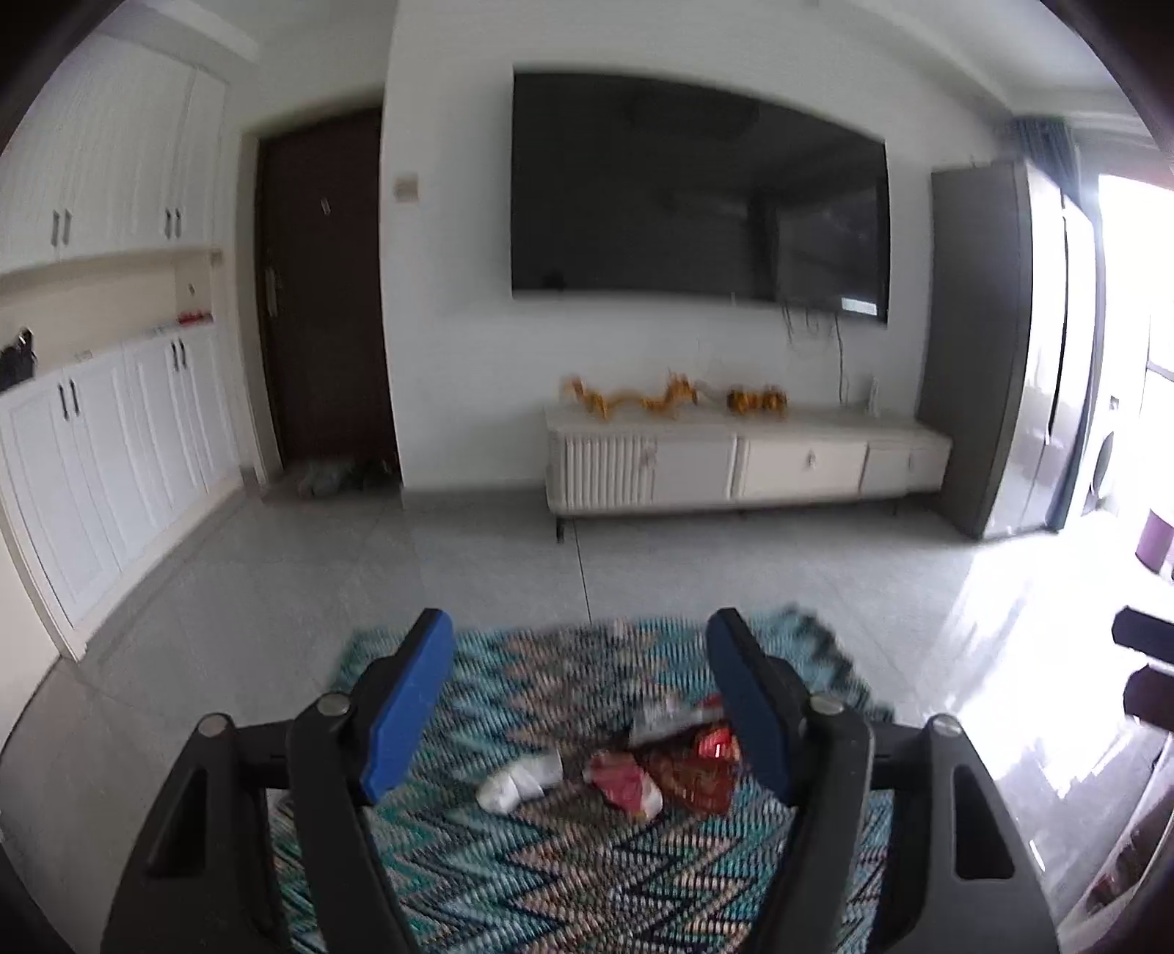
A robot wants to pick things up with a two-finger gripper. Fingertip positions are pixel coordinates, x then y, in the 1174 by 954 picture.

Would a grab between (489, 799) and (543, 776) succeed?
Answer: No

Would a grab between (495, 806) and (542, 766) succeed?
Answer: No

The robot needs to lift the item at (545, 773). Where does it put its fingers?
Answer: [[506, 761], [542, 807]]

